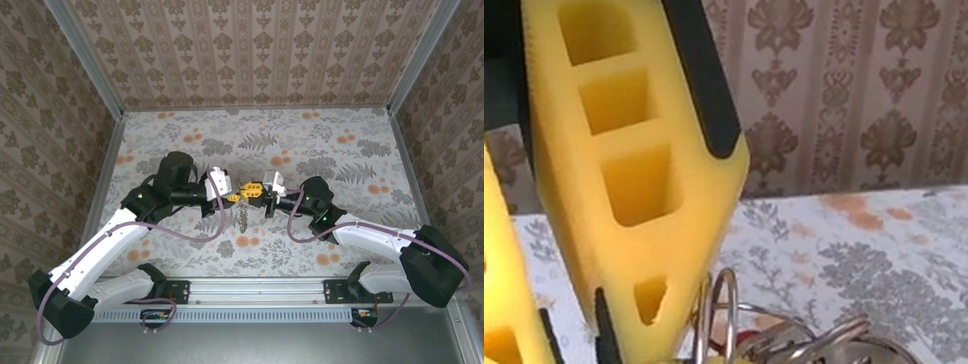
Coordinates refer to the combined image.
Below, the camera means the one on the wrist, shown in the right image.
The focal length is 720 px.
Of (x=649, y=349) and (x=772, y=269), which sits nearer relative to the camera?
(x=649, y=349)

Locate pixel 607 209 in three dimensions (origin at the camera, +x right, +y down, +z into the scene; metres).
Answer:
(-0.017, 0.004, 0.099)

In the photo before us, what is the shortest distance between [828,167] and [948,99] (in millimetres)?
153

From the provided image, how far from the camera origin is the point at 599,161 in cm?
10.0

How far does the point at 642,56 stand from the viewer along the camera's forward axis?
106 millimetres

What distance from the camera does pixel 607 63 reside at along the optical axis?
10.5 centimetres

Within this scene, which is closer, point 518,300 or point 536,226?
point 518,300

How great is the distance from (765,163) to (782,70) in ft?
0.341

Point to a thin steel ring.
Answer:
(704, 320)

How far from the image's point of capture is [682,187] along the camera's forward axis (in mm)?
103

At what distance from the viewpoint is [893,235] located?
65.6cm

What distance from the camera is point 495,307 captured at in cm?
9.0

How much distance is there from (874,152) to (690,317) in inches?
28.78

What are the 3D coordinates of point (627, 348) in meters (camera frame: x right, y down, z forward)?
(-0.013, 0.021, 0.095)

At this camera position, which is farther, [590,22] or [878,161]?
[878,161]

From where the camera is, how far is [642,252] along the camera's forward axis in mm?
99

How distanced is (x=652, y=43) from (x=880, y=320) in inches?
18.60

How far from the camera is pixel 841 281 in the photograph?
587mm
